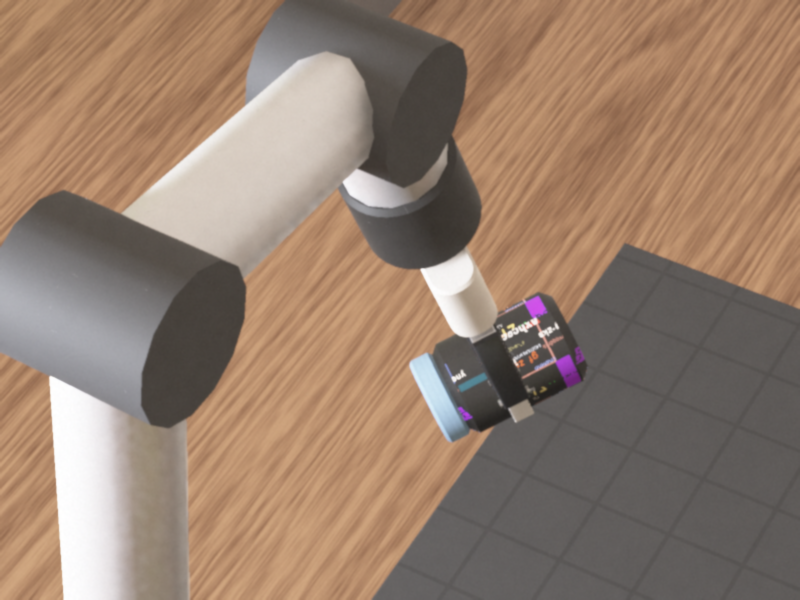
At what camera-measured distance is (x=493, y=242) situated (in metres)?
3.264

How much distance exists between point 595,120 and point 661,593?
1753mm

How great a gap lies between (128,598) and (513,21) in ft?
8.312

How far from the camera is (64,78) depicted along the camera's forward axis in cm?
351.5

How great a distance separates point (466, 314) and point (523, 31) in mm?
2273

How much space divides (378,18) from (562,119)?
2.238m

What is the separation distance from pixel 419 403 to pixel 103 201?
0.573m

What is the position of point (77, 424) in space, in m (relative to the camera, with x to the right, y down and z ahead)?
(-0.140, 0.054, 1.053)

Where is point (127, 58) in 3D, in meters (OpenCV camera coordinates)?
(-0.397, -0.352, 3.541)

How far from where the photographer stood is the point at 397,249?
129.6cm

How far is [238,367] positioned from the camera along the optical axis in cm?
312.3

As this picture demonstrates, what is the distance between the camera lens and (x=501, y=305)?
10.448ft

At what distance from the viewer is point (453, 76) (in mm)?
1213

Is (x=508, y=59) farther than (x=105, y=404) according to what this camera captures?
Yes

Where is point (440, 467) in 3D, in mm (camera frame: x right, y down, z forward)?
(50, 207, 3001)

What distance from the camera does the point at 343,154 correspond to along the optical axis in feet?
3.779

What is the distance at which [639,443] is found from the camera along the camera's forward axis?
182.9cm

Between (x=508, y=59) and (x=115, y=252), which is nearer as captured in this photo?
(x=115, y=252)

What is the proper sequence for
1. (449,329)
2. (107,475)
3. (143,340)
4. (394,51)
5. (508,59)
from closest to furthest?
1. (143,340)
2. (107,475)
3. (394,51)
4. (449,329)
5. (508,59)

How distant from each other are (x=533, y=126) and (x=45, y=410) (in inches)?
32.15

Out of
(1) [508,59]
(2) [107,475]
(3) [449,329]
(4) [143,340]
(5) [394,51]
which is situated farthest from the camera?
(1) [508,59]

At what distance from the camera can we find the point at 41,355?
1024 mm

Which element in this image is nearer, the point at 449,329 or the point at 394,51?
the point at 394,51
